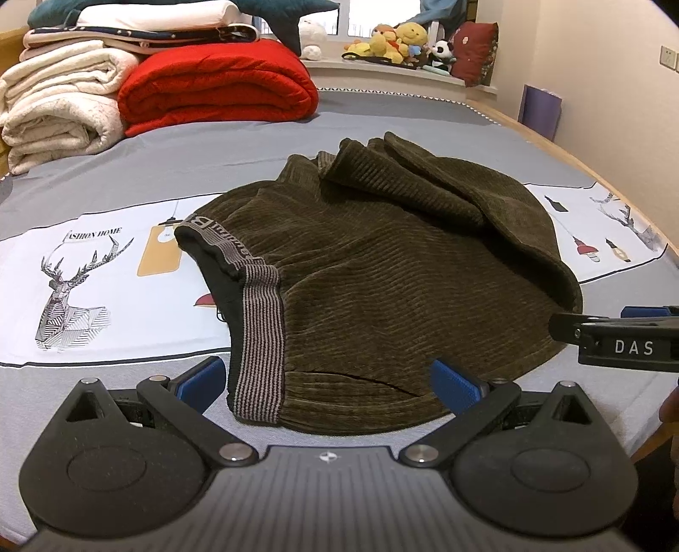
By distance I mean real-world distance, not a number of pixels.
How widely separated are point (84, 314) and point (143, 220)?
20.1cm

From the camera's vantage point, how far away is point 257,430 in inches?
9.11

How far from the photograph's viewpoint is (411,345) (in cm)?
29.2

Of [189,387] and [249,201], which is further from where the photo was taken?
[249,201]

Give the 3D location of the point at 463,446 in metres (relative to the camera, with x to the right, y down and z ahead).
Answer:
(0.031, 0.037, 0.062)

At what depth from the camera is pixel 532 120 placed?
3.711ft

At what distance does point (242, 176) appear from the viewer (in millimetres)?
554

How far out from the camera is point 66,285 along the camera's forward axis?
32.6cm

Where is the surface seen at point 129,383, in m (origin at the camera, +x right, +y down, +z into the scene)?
(-0.193, 0.094, 0.247)

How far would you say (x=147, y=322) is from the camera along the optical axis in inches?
11.94

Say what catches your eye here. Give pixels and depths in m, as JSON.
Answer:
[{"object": "grey printed bed sheet", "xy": [106, 374], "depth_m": 0.249}, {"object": "dark olive ribbed corduroy pants", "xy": [382, 289], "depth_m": 0.347}, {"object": "grey striped elastic waistband", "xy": [259, 340], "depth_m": 0.271}]

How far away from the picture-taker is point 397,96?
48.96 inches

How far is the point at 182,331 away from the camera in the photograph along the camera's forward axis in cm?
30.0

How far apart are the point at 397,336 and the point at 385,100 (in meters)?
1.167

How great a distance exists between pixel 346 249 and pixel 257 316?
0.467ft

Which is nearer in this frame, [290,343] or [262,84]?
[290,343]

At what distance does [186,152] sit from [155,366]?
56.8cm
